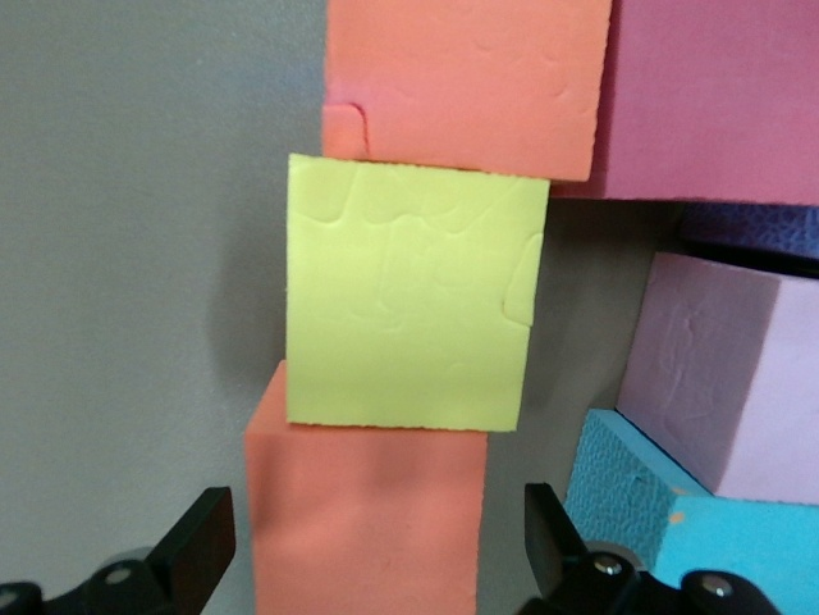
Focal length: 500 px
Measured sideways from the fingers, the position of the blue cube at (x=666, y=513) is 0.08 m to the right.
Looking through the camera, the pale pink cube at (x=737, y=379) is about 0.14 m away.
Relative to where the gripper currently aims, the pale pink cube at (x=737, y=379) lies 0.10 m to the right and 0.04 m up.
